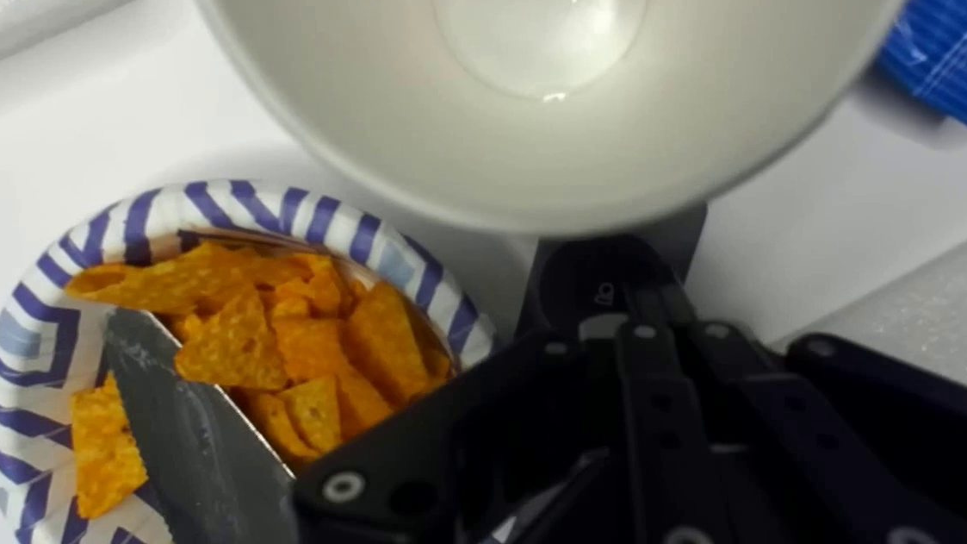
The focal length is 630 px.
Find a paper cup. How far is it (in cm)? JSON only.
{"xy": [540, 165], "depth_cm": 10.8}
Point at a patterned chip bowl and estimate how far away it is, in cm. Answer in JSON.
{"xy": [40, 353], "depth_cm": 17.3}
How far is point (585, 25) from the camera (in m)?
0.18
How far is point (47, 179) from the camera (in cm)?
19.3
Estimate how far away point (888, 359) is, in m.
0.12
